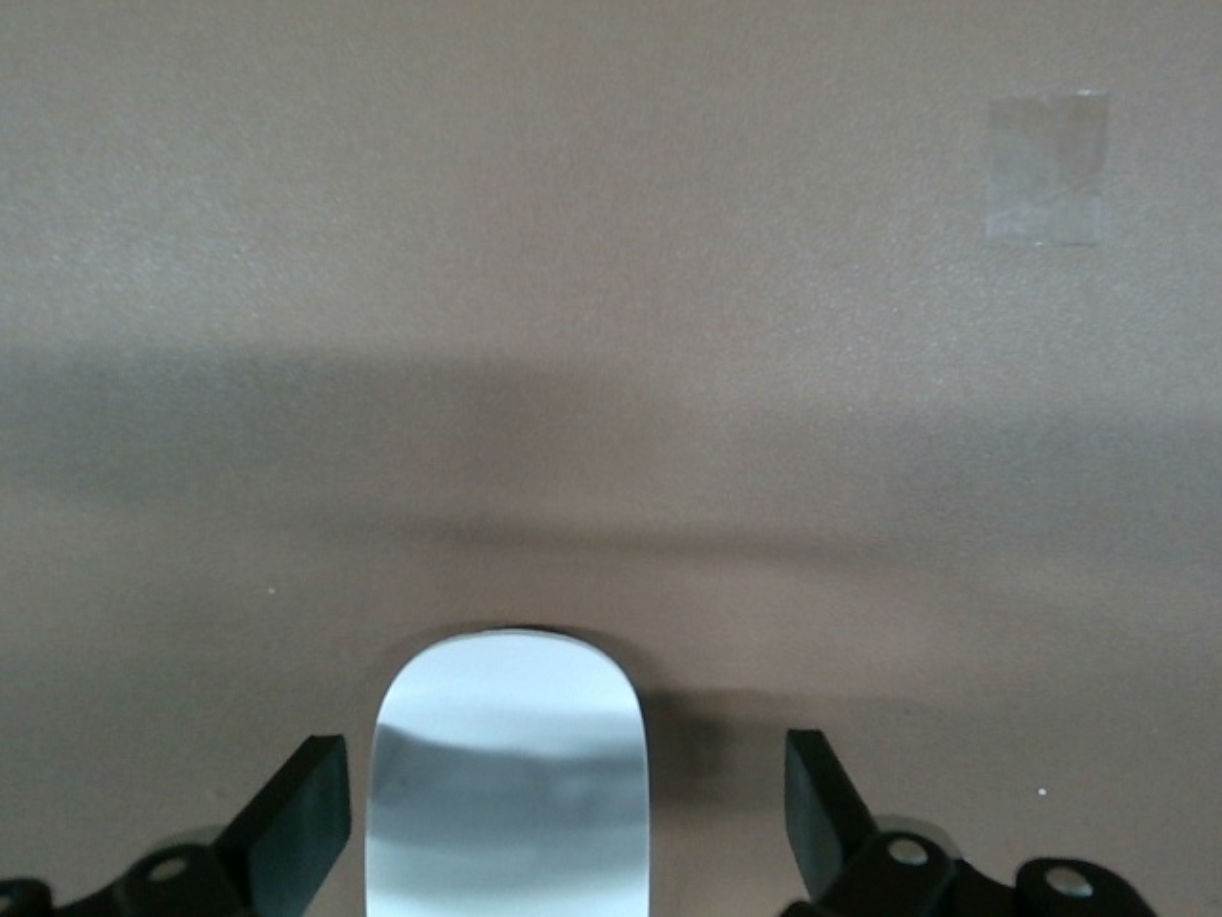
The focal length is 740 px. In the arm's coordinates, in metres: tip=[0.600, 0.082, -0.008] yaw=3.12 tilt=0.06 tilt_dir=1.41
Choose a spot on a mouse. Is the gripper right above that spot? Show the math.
Mouse: at (506, 767)
Spot straight below the gripper: (570, 746)
Gap right in the image ~ -0.012 m
Gap up in the image ~ 0.004 m
Image right, in the arm's axes = (cos(yaw), sin(yaw)) = (cos(3.12), sin(3.12)) = (-1.000, 0.022)
Image up, in the arm's axes = (-sin(yaw), cos(yaw)) = (-0.022, -1.000)
Move = gap right * image right + gap up * image up = -0.012 * (-1.000, 0.022) + 0.004 * (-0.022, -1.000) = (0.012, -0.004) m
Target = tip + move = (0.600, 0.082) + (0.012, -0.004) = (0.612, 0.078) m
Distance to move = sqrt(0.012**2 + (-0.004)**2) = 0.013 m
Lined up (within 0.02 m)? 0.013 < 0.02, so yes
